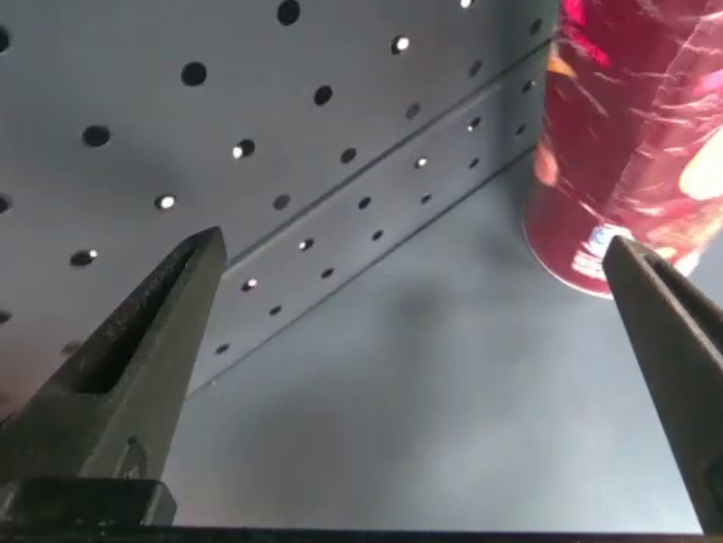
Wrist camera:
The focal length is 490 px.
[request] How far would I have to move to get from the back can at (677, 136) to pixel (564, 246) in a straight line, in centimetres?
[reply] 6.3 centimeters
[request] How far away from the viewer does the back can at (677, 136) sit, in centimetres?
[reply] 12.5 centimeters
[request] Please estimate how far pixel (663, 39) lies from pixel (416, 380). [centimetres]
[reply] 13.2 centimeters
[request] What depth does the camera see pixel (179, 193) at, in centimetres?
[reply] 13.1 centimeters
[request] Need to know the nearer one: pixel (433, 513) or pixel (663, 39).
[reply] Pixel (663, 39)
